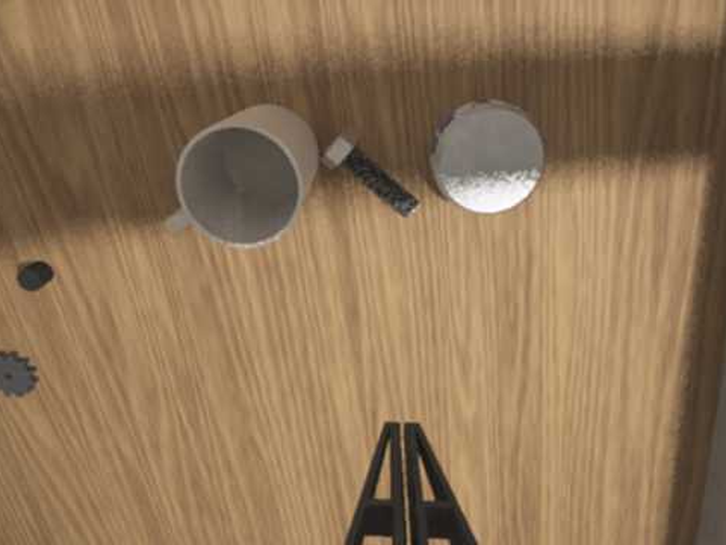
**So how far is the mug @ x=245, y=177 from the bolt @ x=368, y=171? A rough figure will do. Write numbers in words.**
One hundred three millimetres.

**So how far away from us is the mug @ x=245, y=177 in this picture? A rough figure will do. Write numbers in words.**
Four hundred forty millimetres.

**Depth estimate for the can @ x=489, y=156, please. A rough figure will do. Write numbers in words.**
Four hundred one millimetres.

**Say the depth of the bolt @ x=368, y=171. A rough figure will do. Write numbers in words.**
Four hundred nineteen millimetres.

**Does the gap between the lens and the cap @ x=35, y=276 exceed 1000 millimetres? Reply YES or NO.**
NO.

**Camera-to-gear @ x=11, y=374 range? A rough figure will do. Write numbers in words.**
Five hundred thirteen millimetres.

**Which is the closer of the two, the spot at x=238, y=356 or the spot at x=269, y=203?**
The spot at x=269, y=203.

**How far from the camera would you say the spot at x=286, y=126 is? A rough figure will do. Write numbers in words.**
Three hundred sixty-six millimetres.

